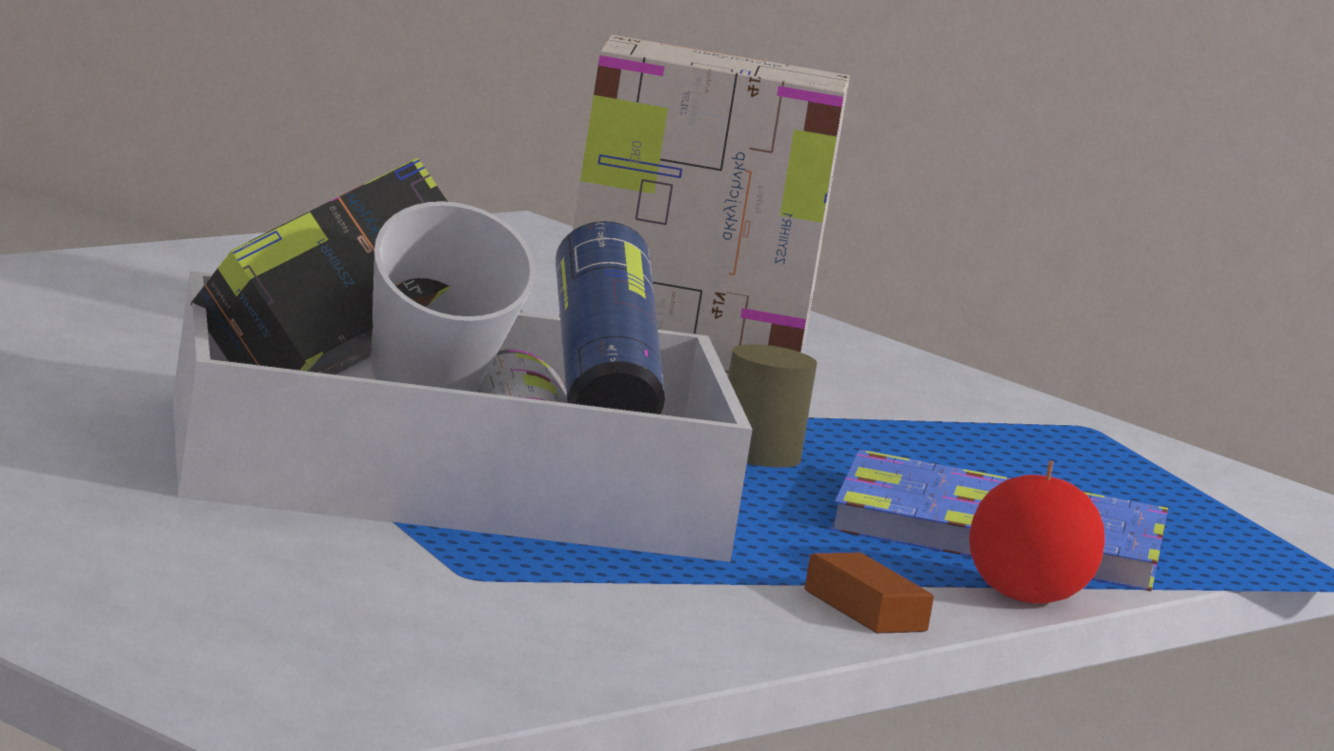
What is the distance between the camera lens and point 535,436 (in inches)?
104.26

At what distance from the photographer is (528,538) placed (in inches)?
104.75

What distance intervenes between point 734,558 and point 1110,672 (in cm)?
278.7

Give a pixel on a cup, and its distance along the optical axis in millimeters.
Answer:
(460,314), 2743 millimeters

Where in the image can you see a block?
(869, 593)

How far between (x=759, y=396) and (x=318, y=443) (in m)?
0.338

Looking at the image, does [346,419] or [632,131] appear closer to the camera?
[346,419]

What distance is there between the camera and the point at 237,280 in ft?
8.835

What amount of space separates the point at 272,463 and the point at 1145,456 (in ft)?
2.139

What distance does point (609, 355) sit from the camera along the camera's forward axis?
8.762 ft

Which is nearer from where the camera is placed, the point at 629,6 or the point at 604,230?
the point at 604,230

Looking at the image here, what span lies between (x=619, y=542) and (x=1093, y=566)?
0.841ft

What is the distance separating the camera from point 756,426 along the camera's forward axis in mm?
2878

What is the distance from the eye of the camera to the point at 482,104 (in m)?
6.518

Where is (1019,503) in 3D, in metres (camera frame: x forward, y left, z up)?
(2.664, -0.190, -0.069)

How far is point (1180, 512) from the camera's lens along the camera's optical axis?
2.930 meters

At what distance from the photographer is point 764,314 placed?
2.935 metres

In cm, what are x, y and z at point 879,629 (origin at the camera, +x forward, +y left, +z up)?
(259.0, -11.1, -13.3)

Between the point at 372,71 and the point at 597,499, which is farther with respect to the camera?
the point at 372,71
